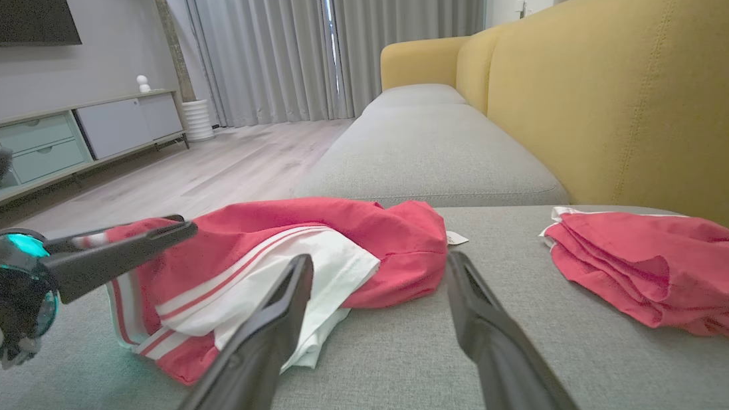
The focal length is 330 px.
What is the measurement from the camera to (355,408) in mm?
187

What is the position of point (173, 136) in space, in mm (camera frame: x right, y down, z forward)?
(-1565, -557, 2783)

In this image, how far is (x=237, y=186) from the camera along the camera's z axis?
73.37 inches

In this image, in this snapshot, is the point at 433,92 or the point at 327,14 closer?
the point at 433,92

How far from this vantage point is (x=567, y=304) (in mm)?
248

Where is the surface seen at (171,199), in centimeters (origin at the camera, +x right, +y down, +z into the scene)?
(-102.4, -2.9, 177.3)

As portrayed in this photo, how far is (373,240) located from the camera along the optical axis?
0.924 ft

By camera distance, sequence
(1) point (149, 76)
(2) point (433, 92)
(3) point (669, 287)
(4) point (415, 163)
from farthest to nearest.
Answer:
(1) point (149, 76) → (2) point (433, 92) → (4) point (415, 163) → (3) point (669, 287)

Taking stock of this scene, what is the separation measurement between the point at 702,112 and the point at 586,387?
1.649 feet

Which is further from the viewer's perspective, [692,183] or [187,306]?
[692,183]

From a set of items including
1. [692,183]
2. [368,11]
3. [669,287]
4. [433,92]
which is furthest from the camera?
[368,11]

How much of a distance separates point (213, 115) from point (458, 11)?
2811 mm

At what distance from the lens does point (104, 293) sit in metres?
0.320

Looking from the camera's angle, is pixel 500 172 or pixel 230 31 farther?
pixel 230 31

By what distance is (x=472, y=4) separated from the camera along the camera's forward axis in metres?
3.184

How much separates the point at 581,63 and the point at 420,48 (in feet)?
7.131

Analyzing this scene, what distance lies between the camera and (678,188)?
493 mm

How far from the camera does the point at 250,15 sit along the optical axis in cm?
348.4

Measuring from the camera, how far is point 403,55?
2.632m

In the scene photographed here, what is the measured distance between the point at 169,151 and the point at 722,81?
3352mm

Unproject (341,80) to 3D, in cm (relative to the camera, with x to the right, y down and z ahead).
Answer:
(-24.2, -130.8, 360.1)

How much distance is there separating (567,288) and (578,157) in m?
0.455

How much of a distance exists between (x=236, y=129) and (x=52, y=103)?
5.259 ft
